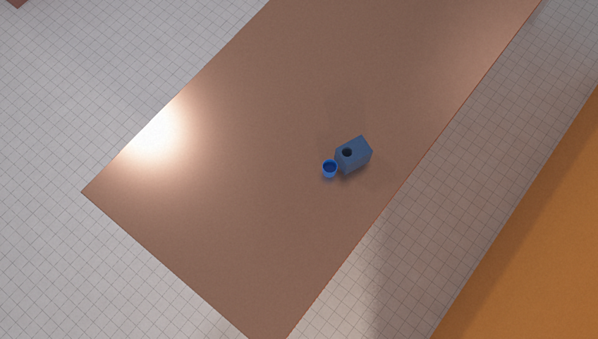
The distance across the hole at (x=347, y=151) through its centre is 2.4 centimetres.
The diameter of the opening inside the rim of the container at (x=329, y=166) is 3.2 centimetres.
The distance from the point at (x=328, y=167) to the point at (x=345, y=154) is 5.0 centimetres.
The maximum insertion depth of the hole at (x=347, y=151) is 3.5 centimetres.
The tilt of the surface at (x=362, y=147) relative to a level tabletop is 0°.
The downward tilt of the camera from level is 70°.
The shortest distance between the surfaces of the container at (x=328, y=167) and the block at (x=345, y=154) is 0.9 centimetres.
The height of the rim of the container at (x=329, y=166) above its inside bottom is 3.1 centimetres.
